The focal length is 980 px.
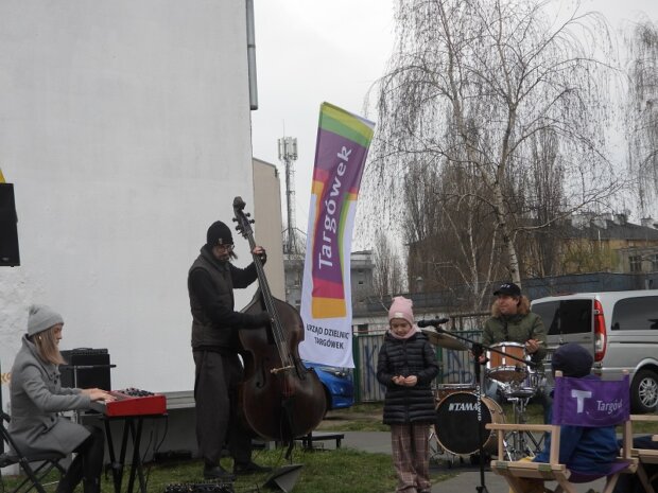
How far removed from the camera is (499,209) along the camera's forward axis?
771 inches

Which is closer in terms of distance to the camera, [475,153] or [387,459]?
[387,459]

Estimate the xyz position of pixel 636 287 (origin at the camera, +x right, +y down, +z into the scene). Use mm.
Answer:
(9834, 1325, 31406)

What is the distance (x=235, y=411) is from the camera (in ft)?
27.7

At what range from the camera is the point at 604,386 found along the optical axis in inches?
234

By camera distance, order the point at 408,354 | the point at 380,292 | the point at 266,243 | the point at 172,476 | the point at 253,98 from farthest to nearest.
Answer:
1. the point at 380,292
2. the point at 266,243
3. the point at 253,98
4. the point at 172,476
5. the point at 408,354

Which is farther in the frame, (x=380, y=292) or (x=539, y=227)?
(x=380, y=292)

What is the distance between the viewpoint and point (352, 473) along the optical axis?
9.20 meters

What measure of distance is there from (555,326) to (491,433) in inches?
247

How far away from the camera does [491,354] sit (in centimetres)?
927

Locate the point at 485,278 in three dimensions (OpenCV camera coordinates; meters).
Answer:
(5.20, 1.06, 32.59)

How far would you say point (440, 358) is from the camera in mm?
19656

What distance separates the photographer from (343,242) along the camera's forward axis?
1002 cm

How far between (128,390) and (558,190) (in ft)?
51.6

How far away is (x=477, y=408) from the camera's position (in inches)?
378

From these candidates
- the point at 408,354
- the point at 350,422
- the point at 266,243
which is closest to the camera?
the point at 408,354

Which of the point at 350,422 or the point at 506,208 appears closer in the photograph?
the point at 350,422

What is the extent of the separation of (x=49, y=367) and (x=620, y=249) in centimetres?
4034

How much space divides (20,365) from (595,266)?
32934 millimetres

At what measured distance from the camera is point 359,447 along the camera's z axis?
1210 cm

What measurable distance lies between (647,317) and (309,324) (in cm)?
794

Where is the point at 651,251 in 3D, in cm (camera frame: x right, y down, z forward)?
(1184, 20, 3606)

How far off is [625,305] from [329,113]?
7.53 metres
